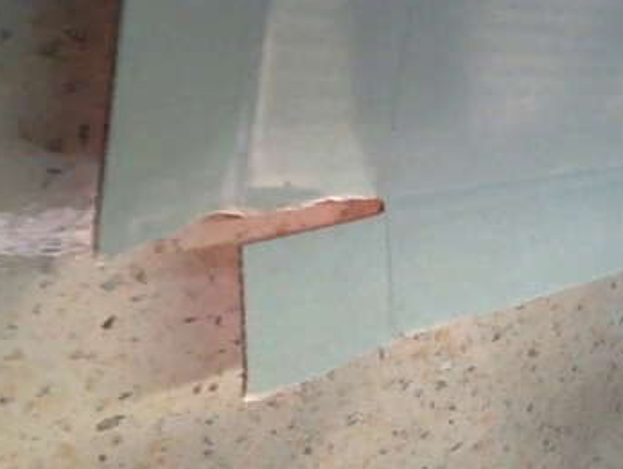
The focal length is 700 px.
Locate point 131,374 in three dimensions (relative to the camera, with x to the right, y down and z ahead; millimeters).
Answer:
(-30, 23, 117)

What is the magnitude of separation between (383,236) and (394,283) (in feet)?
0.044

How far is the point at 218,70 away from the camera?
10.1 cm

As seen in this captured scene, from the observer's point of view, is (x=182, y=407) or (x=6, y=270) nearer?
(x=6, y=270)

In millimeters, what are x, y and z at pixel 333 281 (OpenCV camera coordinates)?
(4, 9, 137)

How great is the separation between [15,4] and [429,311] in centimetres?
11.2

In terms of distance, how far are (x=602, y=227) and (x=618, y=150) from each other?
0.023 m

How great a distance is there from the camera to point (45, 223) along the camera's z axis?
95 mm

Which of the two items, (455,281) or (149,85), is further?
(455,281)

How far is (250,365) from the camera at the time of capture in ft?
0.435

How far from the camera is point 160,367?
4.74 inches

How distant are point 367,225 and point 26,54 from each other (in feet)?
0.238

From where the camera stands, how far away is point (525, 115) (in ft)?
0.497

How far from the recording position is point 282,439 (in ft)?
0.493

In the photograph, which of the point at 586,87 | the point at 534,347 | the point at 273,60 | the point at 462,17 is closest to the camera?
the point at 273,60

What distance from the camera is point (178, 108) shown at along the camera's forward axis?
0.327ft

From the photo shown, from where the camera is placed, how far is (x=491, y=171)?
15.3cm

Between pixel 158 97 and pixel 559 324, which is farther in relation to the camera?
pixel 559 324

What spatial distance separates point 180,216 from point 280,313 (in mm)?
32

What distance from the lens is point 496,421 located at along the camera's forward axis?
210mm

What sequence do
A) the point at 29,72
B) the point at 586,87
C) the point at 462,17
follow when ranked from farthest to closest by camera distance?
the point at 586,87, the point at 462,17, the point at 29,72

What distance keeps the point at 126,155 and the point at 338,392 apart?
8.0 centimetres

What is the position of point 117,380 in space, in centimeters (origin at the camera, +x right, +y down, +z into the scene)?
(-3.2, 2.3, 11.6)
